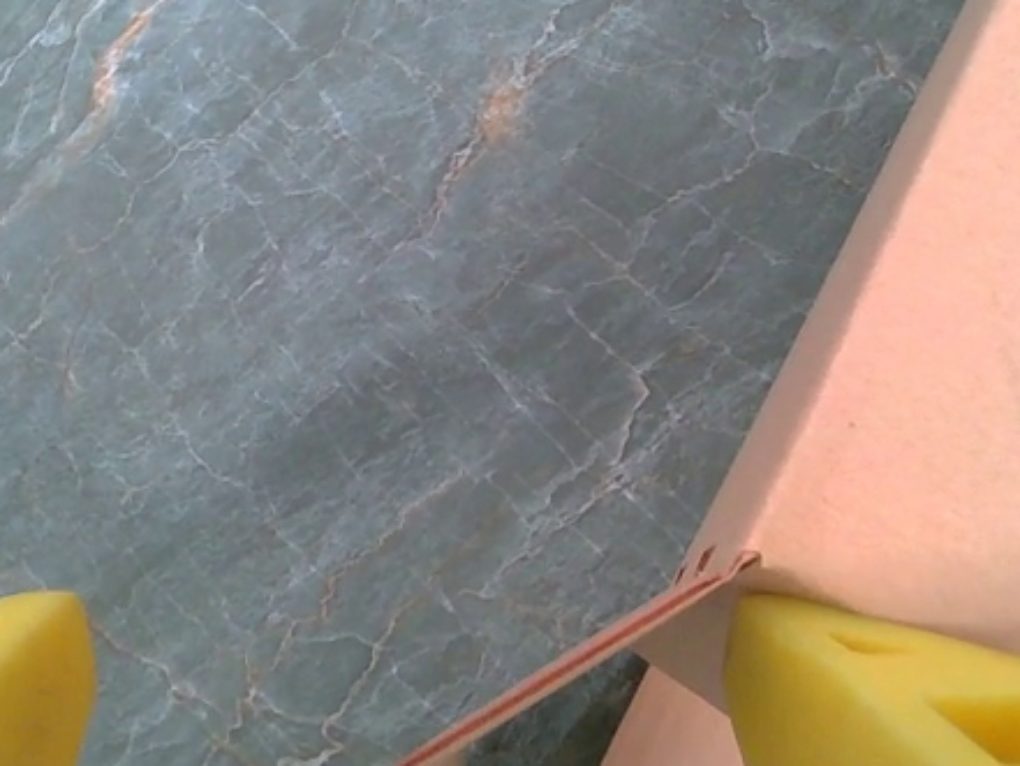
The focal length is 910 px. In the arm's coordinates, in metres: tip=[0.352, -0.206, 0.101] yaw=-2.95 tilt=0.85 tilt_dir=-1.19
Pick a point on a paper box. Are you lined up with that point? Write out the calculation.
Paper box: pixel (942, 473)
Where the gripper would land if it went straight down: (518, 647)
Offset right in the image ~ 0.056 m
Offset up in the image ~ 0.015 m
Image right, in the arm's axes = (cos(yaw), sin(yaw)) = (cos(-2.95), sin(-2.95)) = (-0.982, -0.190)
Image up, in the arm's axes = (-sin(yaw), cos(yaw)) = (0.190, -0.982)
Move = offset right * image right + offset up * image up = 0.056 * (-0.982, -0.190) + 0.015 * (0.190, -0.982) = (-0.052, -0.025) m
New position = tip + move = (0.352, -0.206) + (-0.052, -0.025) = (0.300, -0.231) m
Length of the move = sqrt((-0.052)**2 + (-0.025)**2) = 0.058 m
Lined up (within 0.02 m)? 0.058 >= 0.02, so no
